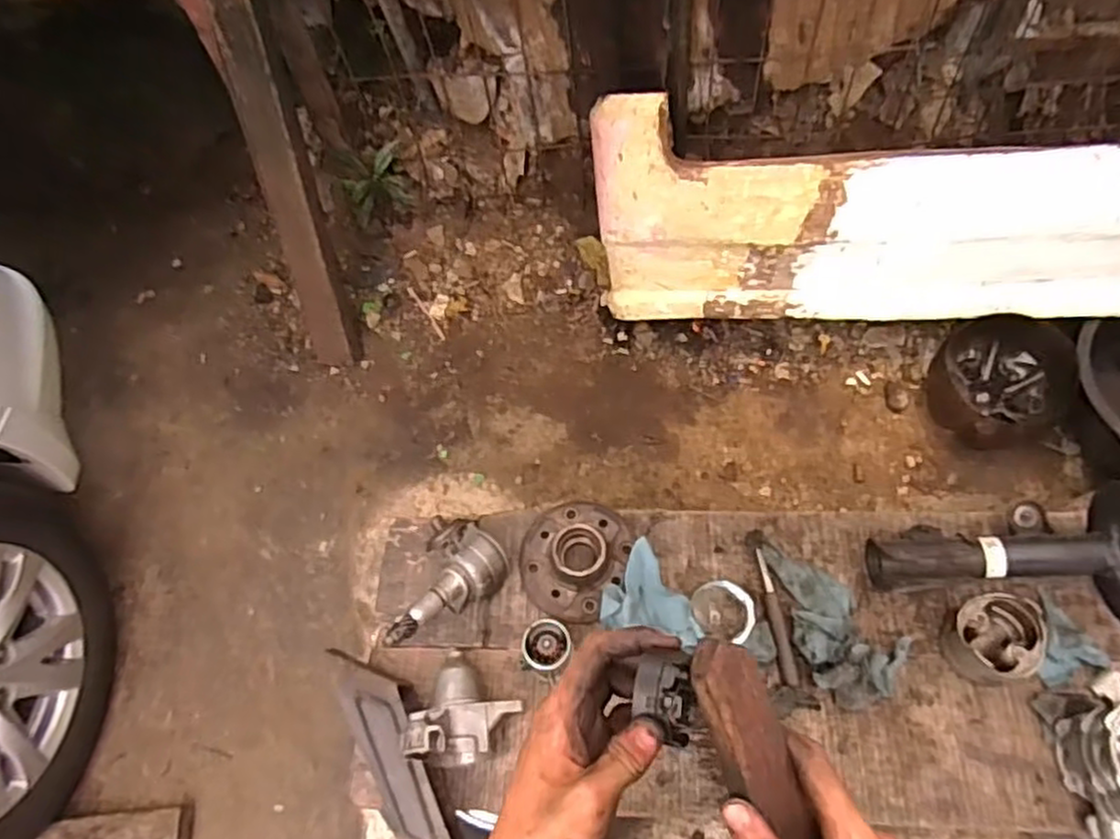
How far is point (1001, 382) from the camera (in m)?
1.381
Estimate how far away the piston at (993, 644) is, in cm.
80.9
